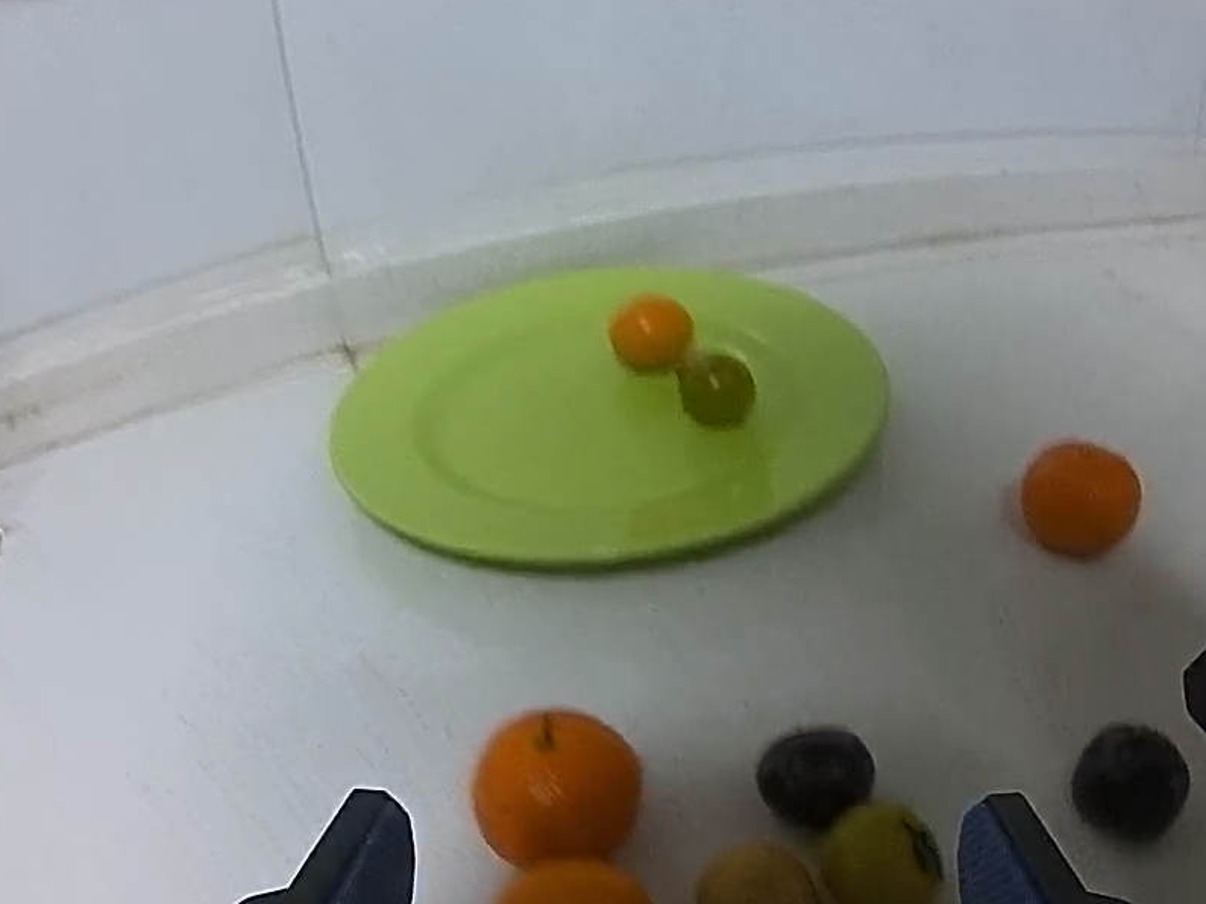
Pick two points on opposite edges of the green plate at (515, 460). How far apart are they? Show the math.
Physical size ≈ 21.2 cm
Opposite edges: (329, 445), (889, 392)
Size in pixels = √((889 − 329)² + (445 − 392)²) = 563 px
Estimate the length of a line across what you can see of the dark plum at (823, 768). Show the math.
Physical size ≈ 2.7 cm
Opposite edges: (768, 807), (861, 742)
Size in pixels = √((861 − 768)² + (807 − 742)²) = 113 px
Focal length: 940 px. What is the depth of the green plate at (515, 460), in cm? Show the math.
Depth = focal length × physical size ÷ size in pixels = 940 × 21.2 ÷ 563 = 35.4 cm
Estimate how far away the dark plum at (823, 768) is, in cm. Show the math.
Depth = focal length × physical size ÷ size in pixels = 940 × 2.7 ÷ 113 = 22.5 cm
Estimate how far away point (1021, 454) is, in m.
0.34
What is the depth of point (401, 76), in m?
0.37
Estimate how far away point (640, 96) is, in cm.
42.1
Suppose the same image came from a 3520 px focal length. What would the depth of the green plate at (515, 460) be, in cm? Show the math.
Depth = focal length × physical size ÷ size in pixels = 3520 × 21.2 ÷ 563 = 132.5 cm
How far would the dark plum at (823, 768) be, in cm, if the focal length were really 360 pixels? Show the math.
Depth = focal length × physical size ÷ size in pixels = 360 × 2.7 ÷ 113 = 8.6 cm
